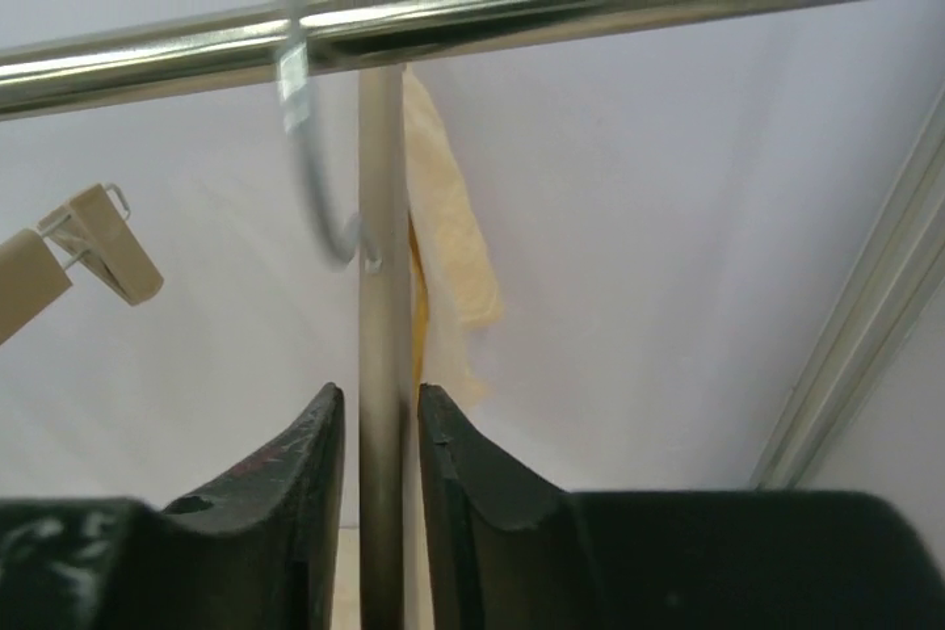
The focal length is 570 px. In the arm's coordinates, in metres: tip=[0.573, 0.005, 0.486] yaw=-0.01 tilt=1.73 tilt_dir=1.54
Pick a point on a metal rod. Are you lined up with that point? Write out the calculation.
Metal rod: pixel (379, 196)
Spot straight below the gripper: (386, 397)
Gap right in the image: about 0.007 m
Gap up in the image: about 0.022 m
Image right, in the arm's axes = (cos(yaw), sin(yaw)) = (cos(-0.01), sin(-0.01)) = (1.000, -0.010)
Image up, in the arm's axes = (-sin(yaw), cos(yaw)) = (0.010, 1.000)
Move = gap right * image right + gap up * image up = 0.007 * (1.000, -0.010) + 0.022 * (0.010, 1.000) = (0.007, 0.022) m
Target = tip + move = (0.573, 0.005) + (0.007, 0.022) = (0.580, 0.027) m
Length of the move = sqrt(0.007^2 + 0.022^2) = 0.023 m
Lined up (within 0.02 m)? 0.023 >= 0.02, so no
